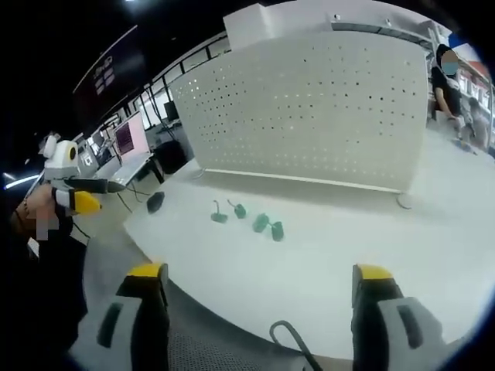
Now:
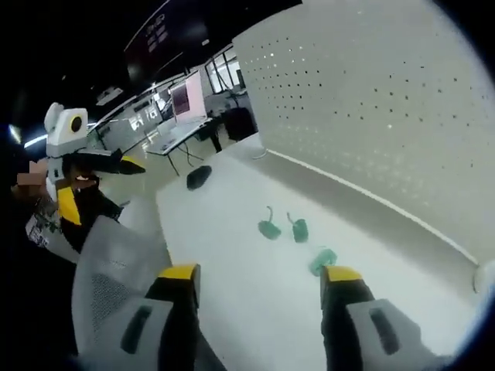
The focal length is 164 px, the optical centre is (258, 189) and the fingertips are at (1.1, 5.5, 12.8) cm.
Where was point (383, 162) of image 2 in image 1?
[305, 153]
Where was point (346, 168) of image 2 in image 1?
[275, 165]
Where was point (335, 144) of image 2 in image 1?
[262, 150]
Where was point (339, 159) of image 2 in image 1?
[267, 160]
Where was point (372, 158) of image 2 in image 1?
[296, 152]
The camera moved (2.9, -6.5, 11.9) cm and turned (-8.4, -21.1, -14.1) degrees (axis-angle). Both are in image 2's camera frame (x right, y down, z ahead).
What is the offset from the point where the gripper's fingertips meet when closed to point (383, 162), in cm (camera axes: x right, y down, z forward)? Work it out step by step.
In image 1: (305, 153)
Lens distortion: too large to triangulate
Depth by eye ≈ 21.5 cm
Right of the camera ≈ 21.1 cm
Down from the camera ≈ -4.5 cm
From the fingertips = (right, down, depth) - fingertips = (21.1, -4.5, 21.5) - (1.1, 5.5, 12.8) = (20.0, -10.0, 8.7) cm
Between the fingers? no
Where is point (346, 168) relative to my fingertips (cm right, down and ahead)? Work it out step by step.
In image 1: (275, 165)
Lens distortion: too large to triangulate
Depth by eye ≈ 29.7 cm
Right of the camera ≈ 17.8 cm
Down from the camera ≈ -4.3 cm
From the fingertips = (right, down, depth) - fingertips = (17.8, -4.3, 29.7) - (1.1, 5.5, 12.8) = (16.7, -9.8, 16.9) cm
Between the fingers? no
